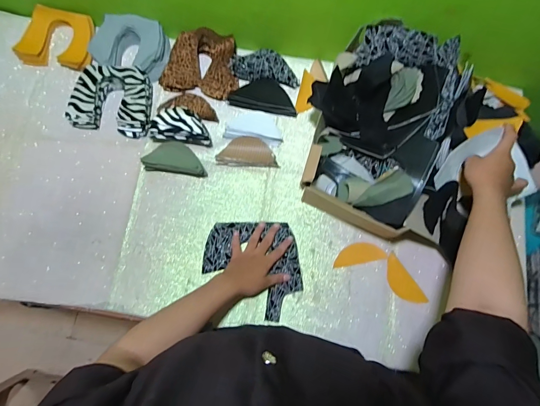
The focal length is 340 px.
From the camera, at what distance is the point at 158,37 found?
2.372 ft

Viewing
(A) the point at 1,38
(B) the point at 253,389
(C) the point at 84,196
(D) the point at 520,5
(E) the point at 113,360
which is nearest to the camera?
(B) the point at 253,389

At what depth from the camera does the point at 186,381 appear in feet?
0.93

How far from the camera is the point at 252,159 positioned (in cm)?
68.6

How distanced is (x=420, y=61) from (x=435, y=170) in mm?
230

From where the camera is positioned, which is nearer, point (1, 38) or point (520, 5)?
point (520, 5)

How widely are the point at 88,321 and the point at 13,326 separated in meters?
0.26

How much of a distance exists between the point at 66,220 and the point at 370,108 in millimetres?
622

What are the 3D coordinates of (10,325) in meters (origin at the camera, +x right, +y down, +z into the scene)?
(-0.959, 0.451, 1.249)

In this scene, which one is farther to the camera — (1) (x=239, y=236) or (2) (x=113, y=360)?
(1) (x=239, y=236)

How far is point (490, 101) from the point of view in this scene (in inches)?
28.19

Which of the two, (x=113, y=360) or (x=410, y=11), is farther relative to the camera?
(x=410, y=11)

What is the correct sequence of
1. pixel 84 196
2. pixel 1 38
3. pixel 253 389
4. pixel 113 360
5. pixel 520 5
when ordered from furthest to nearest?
1. pixel 1 38
2. pixel 84 196
3. pixel 520 5
4. pixel 113 360
5. pixel 253 389

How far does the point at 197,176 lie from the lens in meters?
0.68

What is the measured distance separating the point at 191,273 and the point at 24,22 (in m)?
0.68

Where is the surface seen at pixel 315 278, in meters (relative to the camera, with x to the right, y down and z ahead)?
(0.085, 0.142, 0.639)

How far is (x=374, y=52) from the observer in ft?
2.11

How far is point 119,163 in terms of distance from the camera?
0.69 m

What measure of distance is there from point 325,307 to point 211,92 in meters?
0.49

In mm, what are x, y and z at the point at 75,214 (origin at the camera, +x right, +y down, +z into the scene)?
(-383, 22, 665)

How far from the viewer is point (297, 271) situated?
0.64 meters

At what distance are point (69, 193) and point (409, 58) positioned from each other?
0.71 metres

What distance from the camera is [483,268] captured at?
0.41 m
